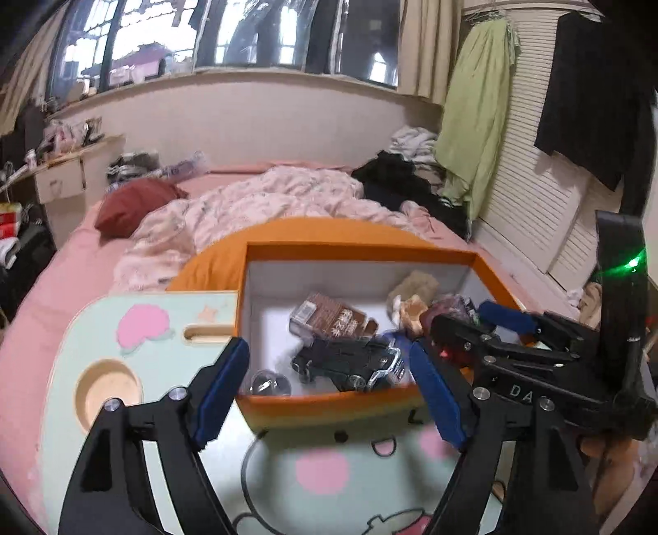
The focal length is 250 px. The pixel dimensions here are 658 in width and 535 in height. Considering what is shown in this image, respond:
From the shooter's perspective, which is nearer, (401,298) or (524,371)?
(524,371)

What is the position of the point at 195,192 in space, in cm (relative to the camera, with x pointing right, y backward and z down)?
(-58.0, -97.0, -36.9)

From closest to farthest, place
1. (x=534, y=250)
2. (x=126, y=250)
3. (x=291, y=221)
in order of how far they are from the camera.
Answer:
(x=291, y=221) < (x=126, y=250) < (x=534, y=250)

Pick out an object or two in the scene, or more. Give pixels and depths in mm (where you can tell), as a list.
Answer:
- pink bed (82, 263)
- dark toy car (349, 364): 142 mm
- brown card pack (329, 321): 204 mm
- orange box (325, 405): 126 mm
- clear ball (267, 385)
- mint table (165, 313): 204 mm

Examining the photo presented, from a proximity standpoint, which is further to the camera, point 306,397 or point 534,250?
point 534,250

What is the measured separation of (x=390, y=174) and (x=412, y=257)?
1.061 m

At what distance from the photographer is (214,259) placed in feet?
0.846

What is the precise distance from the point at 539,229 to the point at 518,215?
12.4 centimetres

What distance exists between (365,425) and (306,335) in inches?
3.37

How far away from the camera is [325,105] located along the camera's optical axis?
1.115 m

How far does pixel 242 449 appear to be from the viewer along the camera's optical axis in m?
0.134

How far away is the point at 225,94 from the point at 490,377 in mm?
1424

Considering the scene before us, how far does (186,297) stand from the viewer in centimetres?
22.3

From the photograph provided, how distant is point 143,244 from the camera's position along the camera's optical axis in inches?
17.21

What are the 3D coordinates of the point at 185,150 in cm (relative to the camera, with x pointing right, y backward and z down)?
(-75.8, -107.5, -67.4)

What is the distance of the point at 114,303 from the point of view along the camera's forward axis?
0.640ft

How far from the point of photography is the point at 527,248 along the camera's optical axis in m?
0.822

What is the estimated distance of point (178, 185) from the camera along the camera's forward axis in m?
1.022
